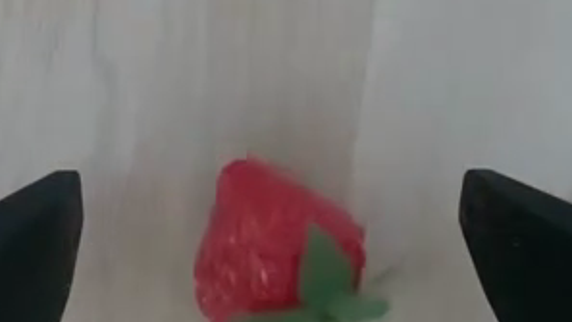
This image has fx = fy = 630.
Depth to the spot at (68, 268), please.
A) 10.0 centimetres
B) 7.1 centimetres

A) 10.0 centimetres

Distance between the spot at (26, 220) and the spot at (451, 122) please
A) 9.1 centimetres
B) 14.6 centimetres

A) 9.1 centimetres

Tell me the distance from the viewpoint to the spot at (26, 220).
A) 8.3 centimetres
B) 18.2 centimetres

A) 8.3 centimetres

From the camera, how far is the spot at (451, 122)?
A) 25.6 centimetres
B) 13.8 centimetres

B) 13.8 centimetres

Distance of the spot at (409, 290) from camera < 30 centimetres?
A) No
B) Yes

B) Yes

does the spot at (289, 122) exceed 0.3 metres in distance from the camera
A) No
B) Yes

A) No

